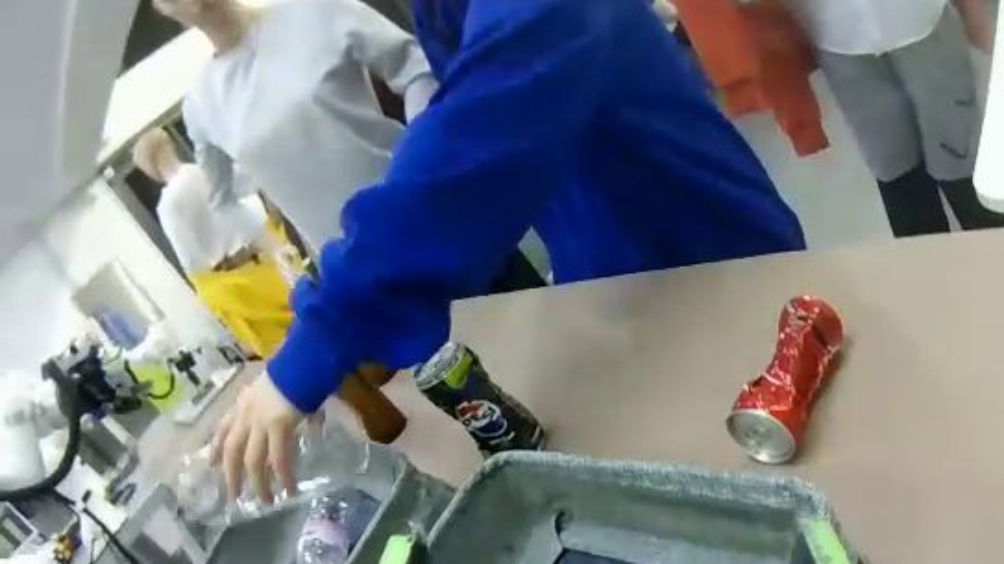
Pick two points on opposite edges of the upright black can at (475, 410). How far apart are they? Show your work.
True size ≈ 4.9 cm
Opposite edges: (461, 424), (500, 387)
Apparent size = sqrt((500 - 461)^2 + (424 - 387)^2) = 54 px
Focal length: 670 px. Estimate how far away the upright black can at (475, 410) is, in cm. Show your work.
Distance = focal length * true size / apparent size = 670 * 4.9 / 54 = 60.8 cm
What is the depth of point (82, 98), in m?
3.079
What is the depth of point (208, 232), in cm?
213.2
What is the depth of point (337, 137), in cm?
104.1
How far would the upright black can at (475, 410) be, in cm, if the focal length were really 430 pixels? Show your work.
Distance = focal length * true size / apparent size = 430 * 4.9 / 54 = 39.0 cm
